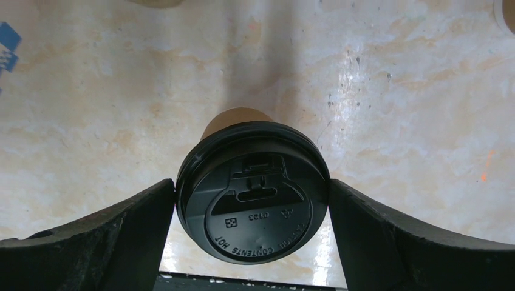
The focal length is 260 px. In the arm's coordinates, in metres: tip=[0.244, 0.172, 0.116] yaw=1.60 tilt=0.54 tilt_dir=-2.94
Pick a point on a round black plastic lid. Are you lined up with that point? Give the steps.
Round black plastic lid: at (252, 178)
Where the gripper would land: (250, 183)
Offset right in the picture ≈ 0.003 m
Offset up in the picture ≈ 0.011 m
Picture right, in the arm's axes = (cos(yaw), sin(yaw)) = (cos(1.60), sin(1.60)) = (-0.029, 1.000)
Picture up, in the arm's axes = (-sin(yaw), cos(yaw)) = (-1.000, -0.029)
Move = offset right × picture right + offset up × picture up = 0.003 × (-0.029, 1.000) + 0.011 × (-1.000, -0.029) = (-0.011, 0.003) m
Target = tip + move = (0.244, 0.172) + (-0.011, 0.003) = (0.233, 0.175) m
Length of the move = √((-0.011)² + 0.003²) = 0.011 m
Lined up (within 0.02 m)? 0.011 < 0.02, so yes
